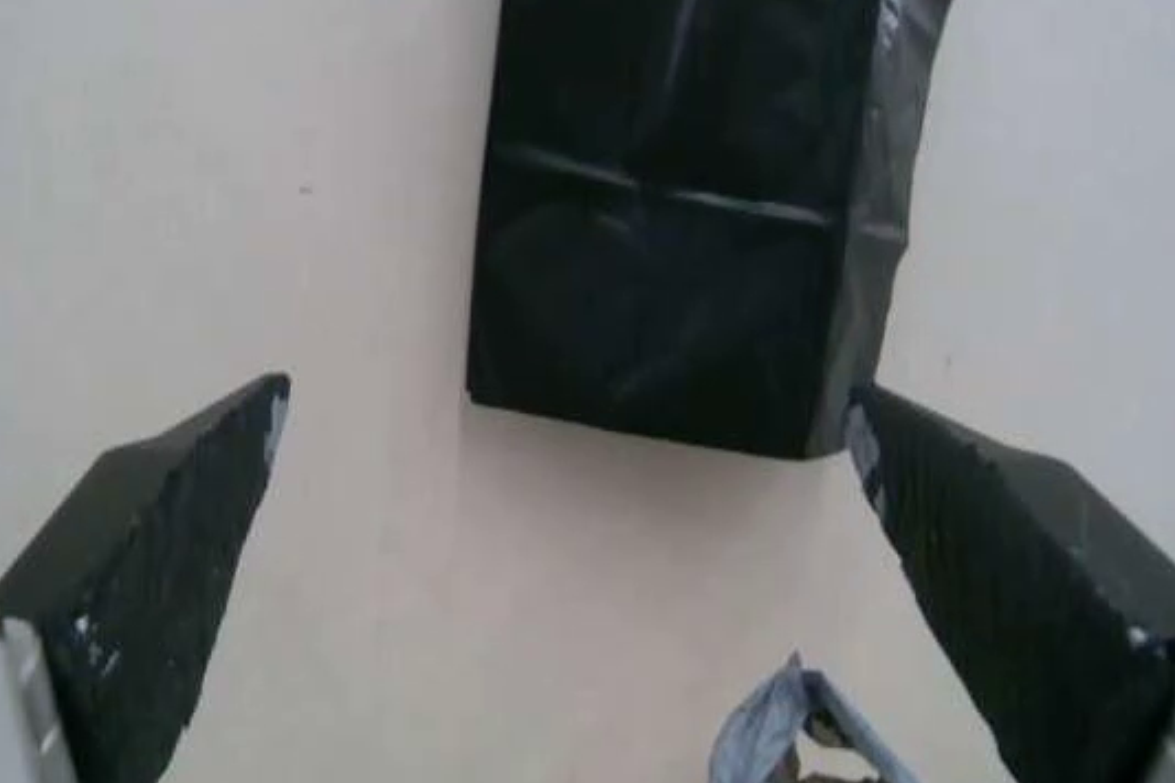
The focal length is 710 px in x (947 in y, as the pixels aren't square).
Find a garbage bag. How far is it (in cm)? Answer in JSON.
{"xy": [722, 31], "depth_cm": 43.1}
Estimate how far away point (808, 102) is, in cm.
43.7
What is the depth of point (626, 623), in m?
0.591
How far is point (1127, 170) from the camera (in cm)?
54.4
